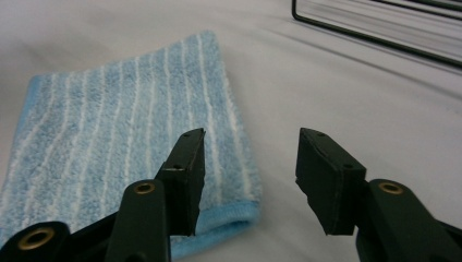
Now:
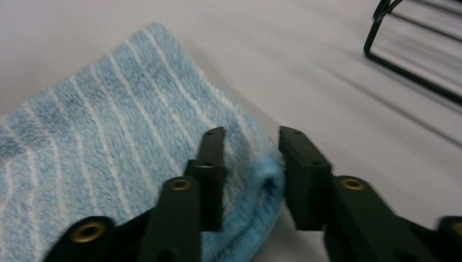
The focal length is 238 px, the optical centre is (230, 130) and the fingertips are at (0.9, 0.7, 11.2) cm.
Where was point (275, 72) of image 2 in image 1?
[233, 37]
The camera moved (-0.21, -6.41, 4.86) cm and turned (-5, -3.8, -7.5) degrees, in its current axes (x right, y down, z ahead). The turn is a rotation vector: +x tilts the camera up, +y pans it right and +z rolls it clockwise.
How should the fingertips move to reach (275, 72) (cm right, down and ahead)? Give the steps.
In image 1: (233, 37)
Lens distortion: small
Corrected for the turn = (233, 37) rotated by (5, 3.8, 7.5) degrees = (263, 14)
Shift in y = 14 - 72 = -58 px
Pixels from centre = 14 - 130 = -116 px
Depth = (focal length × move down - pixels from centre × move ahead) / shift = (238 × (-6.41) - (-116) × 4.86) / (-58) = (-1525.58 - (-563.76)) / (-58) = -961.82 / (-58) = 16.6 cm
Right of the camera = (x - centre x) × depth / focal length = (275 - 230) × 16.6 / 238 = 3.1 cm
Down from the camera = (y - centre y) × depth / focal length = (72 - 130) × 16.6 / 238 = -4.0 cm
From the fingertips = (right, down, depth) - fingertips = (3.1, -4.0, 16.6) - (0.9, 0.7, 11.2) = (2.2, -4.7, 5.4) cm
Would closing now pinch that exact spot? no
